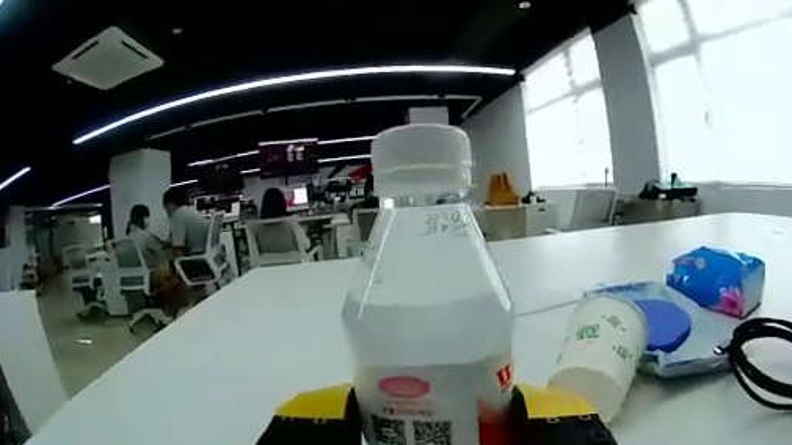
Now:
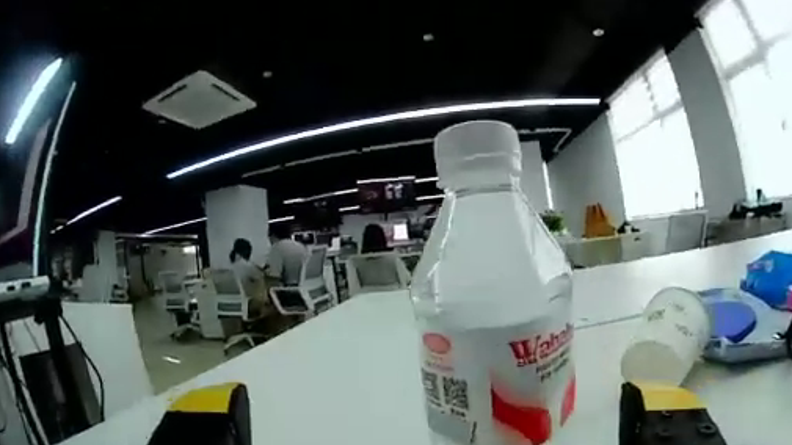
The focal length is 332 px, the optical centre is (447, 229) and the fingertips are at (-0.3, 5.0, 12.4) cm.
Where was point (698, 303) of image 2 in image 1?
[635, 314]
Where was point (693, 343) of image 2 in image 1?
[631, 365]
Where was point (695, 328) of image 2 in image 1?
[633, 347]
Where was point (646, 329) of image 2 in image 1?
[577, 350]
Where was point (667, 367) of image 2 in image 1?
[601, 396]
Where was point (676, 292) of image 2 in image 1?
[609, 301]
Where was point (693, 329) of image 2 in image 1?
[632, 349]
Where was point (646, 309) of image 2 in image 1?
[574, 318]
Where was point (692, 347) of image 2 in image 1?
[630, 369]
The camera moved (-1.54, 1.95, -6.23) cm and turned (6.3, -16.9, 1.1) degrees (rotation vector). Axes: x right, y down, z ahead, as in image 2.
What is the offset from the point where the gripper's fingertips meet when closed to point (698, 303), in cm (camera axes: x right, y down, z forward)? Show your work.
Same point in image 1: (635, 314)
Lens distortion: too large to triangulate
Depth by eye ≈ 22.5 cm
Right of the camera ≈ 22.1 cm
Down from the camera ≈ 6.4 cm
Offset = (right, down, depth) − fingertips = (22.1, 6.4, 22.5) − (-0.3, 5.0, 12.4) = (22.4, 1.4, 10.1) cm
Between the fingers? no
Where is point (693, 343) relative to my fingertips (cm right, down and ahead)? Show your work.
Same point in image 1: (631, 365)
Lens distortion: too large to triangulate
Depth by eye ≈ 19.6 cm
Right of the camera ≈ 19.4 cm
Down from the camera ≈ 9.0 cm
Offset = (right, down, depth) − fingertips = (19.4, 9.0, 19.6) − (-0.3, 5.0, 12.4) = (19.7, 4.0, 7.2) cm
Between the fingers? no
